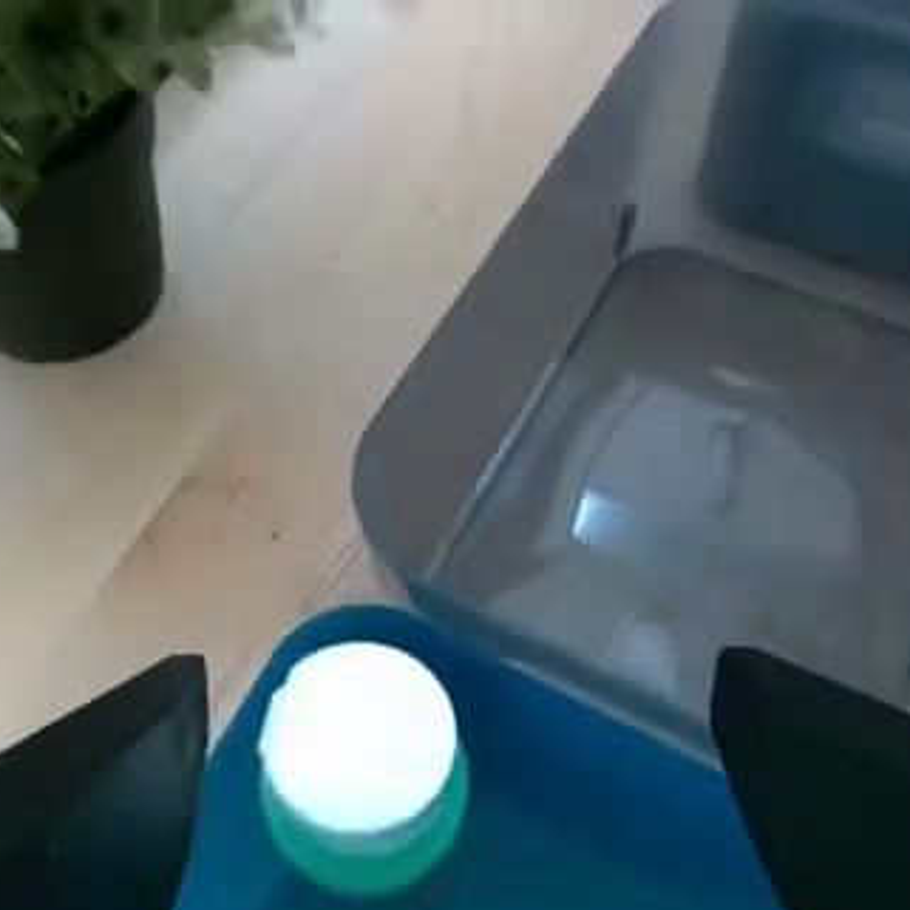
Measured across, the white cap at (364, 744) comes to 2.6 cm.
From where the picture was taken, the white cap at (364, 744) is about 12.4 cm away.
